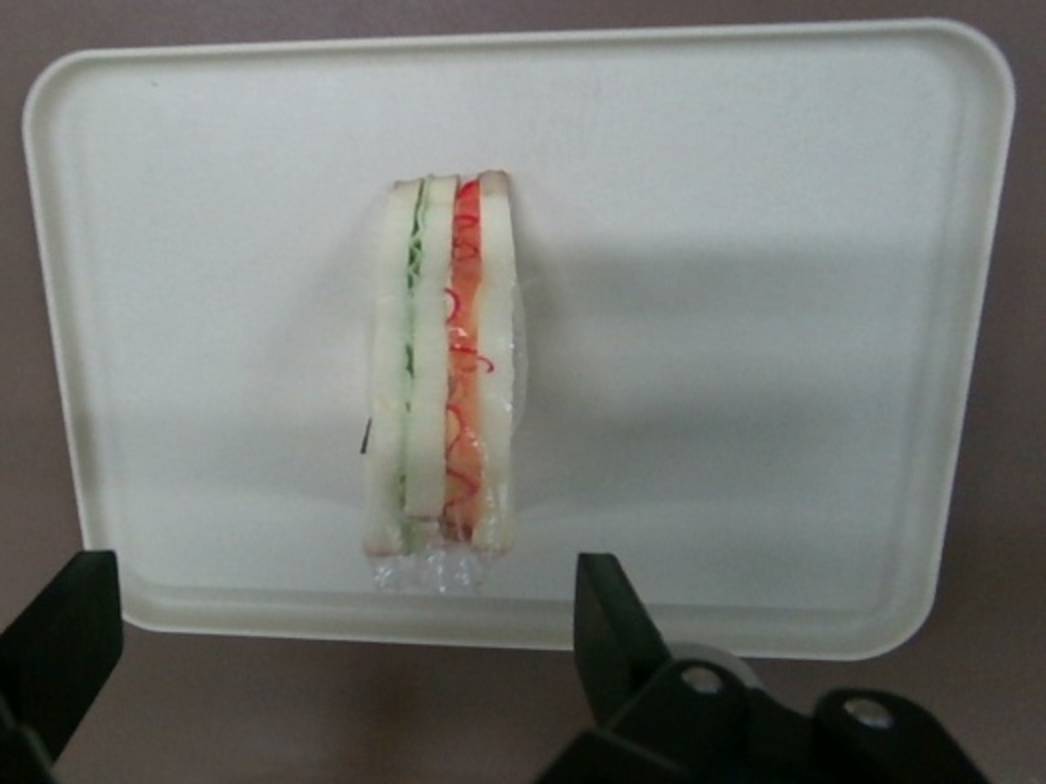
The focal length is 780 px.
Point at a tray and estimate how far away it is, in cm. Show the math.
Location: (767, 325)
Opposite edges: (57, 368), (976, 336)
Apparent size = √((976 - 57)² + (368 - 336)²) = 920 px
True size ≈ 38.4 cm
Depth = focal length · true size / apparent size = 780 · 38.4 / 920 = 32.6 cm
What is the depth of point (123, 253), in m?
0.336
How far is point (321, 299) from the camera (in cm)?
33.2
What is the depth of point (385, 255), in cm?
29.3
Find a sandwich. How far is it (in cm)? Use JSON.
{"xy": [443, 385], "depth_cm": 26.0}
